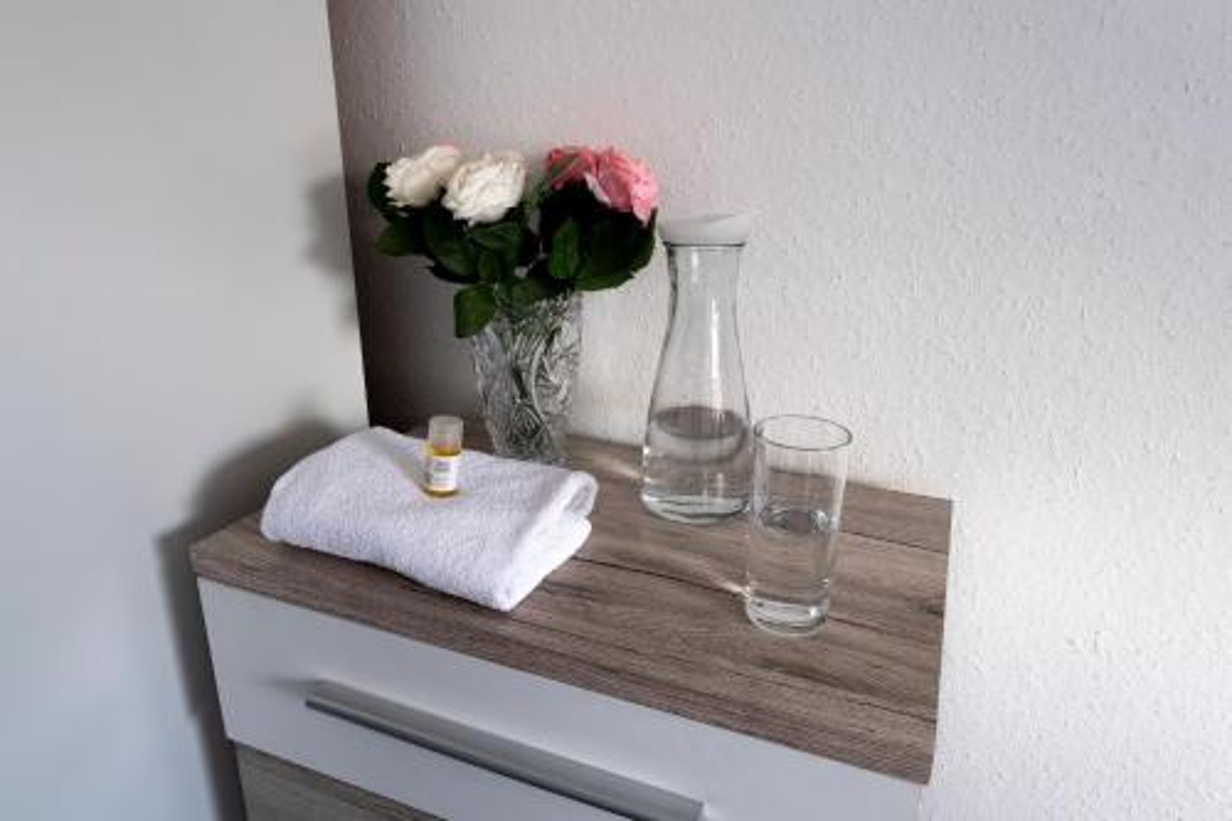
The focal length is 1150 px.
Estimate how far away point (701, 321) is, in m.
0.968
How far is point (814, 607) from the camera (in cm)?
82.1
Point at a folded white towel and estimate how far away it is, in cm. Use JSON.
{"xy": [427, 528], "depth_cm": 87.0}
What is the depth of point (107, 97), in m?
0.848
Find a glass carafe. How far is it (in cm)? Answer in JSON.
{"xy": [701, 380], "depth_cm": 97.5}
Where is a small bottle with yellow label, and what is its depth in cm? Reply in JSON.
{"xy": [442, 457], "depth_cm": 91.9}
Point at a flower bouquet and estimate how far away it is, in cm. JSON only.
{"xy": [521, 265], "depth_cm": 98.9}
